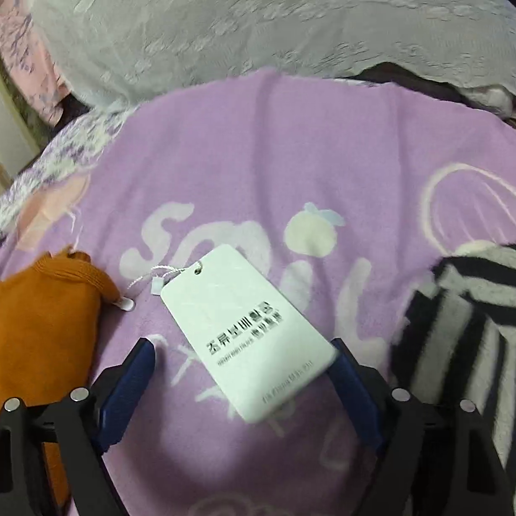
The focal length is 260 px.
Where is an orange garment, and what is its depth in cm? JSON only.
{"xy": [25, 340], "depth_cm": 10.3}
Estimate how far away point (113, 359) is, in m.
0.124
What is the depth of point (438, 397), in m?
0.071
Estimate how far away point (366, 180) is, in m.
0.165
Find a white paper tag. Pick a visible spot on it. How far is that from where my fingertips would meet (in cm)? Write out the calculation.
Where the fingertips would meet: pixel (238, 343), depth ≈ 13.1 cm
White paper tag: pixel (256, 346), depth ≈ 10.9 cm
Forward = object depth − fingertip depth = 10.9 − 13.1 = -2.2 cm
Right of the fingertips ≈ 0.8 cm
Down from the fingertips ≈ -0.4 cm
Straight-line distance = √(forward² + right² + down²) = √((-2.2)² + 0.8² + (-0.4)²) = 2.4 cm
